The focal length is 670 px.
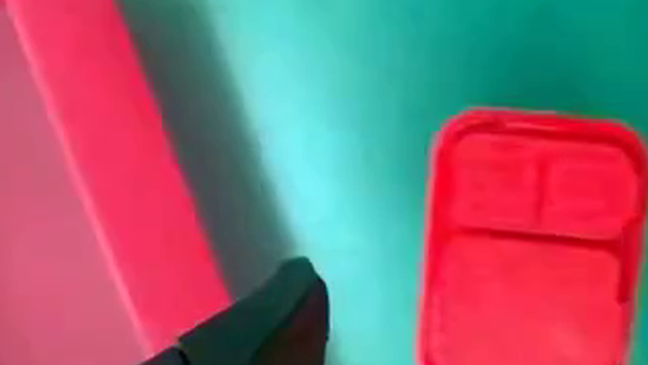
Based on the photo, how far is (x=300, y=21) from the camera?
231 millimetres

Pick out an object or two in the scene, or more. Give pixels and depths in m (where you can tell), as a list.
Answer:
- plain red tin lid (534, 255): 0.140 m
- pink tray (54, 130)

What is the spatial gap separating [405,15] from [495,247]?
10.8cm

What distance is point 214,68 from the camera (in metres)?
0.24

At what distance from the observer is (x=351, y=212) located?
0.23 meters

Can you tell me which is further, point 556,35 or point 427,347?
point 556,35

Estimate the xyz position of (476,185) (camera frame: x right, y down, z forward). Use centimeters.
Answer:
(3.3, 0.1, 14.0)

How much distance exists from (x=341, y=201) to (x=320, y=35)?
58 mm

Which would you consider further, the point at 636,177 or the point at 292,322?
the point at 636,177

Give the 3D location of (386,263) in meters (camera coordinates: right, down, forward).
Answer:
(0.023, 0.028, 0.234)

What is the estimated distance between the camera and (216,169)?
0.799ft

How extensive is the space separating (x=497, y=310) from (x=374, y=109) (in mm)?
103

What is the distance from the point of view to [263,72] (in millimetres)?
236

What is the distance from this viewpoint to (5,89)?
255mm

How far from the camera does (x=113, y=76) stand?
21.8 centimetres

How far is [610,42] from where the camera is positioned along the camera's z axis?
0.685 ft

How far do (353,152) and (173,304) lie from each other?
0.08m
